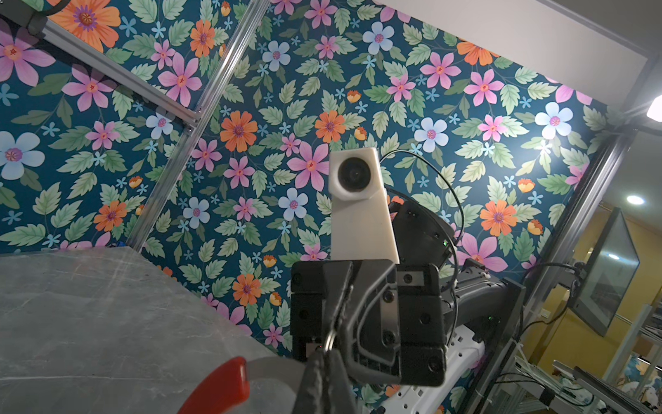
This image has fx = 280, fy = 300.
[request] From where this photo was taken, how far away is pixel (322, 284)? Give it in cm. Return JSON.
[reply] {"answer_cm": 18.9}
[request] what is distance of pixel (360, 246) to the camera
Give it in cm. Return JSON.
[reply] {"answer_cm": 19.1}
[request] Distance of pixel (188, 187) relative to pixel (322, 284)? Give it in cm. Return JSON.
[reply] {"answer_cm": 78.1}
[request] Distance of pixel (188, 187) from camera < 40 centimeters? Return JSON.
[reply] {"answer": false}
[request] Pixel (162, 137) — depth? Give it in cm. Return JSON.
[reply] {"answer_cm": 75.9}
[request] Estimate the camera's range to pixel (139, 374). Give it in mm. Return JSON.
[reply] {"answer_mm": 448}
